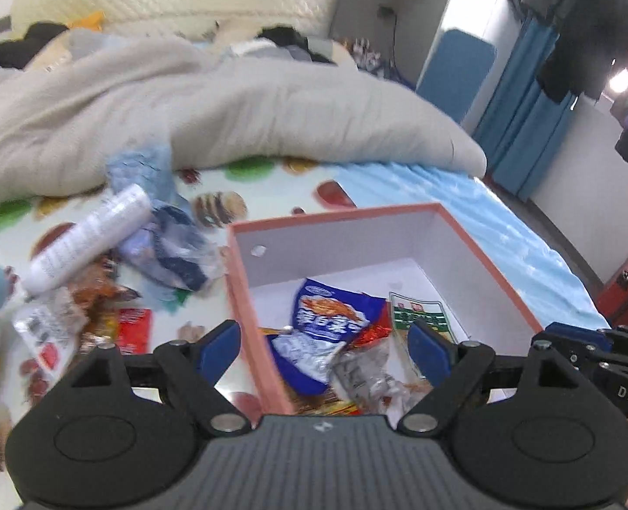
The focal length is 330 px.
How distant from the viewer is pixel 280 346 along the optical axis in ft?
1.118

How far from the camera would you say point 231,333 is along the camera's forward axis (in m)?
0.123

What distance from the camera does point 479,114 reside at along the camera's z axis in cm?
197.2

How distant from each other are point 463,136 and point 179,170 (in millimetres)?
717

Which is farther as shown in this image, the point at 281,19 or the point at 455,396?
the point at 281,19

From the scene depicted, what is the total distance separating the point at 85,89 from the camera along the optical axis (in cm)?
46.4

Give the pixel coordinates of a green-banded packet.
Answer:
(423, 313)

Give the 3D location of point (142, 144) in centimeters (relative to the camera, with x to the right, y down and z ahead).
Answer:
(-28.5, -18.0, 46.5)

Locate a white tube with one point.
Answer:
[90, 242]

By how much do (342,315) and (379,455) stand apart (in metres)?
0.341

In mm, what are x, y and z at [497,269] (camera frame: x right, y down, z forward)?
(230, 19, 366)

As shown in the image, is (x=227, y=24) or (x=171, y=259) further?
(x=227, y=24)

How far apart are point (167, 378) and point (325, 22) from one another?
1.977 meters

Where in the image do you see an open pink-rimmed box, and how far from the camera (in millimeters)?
[478,255], 392 millimeters

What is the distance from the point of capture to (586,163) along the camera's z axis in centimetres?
149.5

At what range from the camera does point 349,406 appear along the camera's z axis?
1.078ft

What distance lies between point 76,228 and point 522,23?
246.6 cm

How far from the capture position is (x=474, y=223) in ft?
2.075

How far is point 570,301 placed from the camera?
53.6 centimetres

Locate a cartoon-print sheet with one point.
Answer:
(282, 194)

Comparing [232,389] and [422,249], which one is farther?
[422,249]

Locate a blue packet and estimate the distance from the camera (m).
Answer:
(321, 325), 0.371 m

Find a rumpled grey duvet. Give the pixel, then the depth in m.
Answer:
[239, 107], 0.562 m
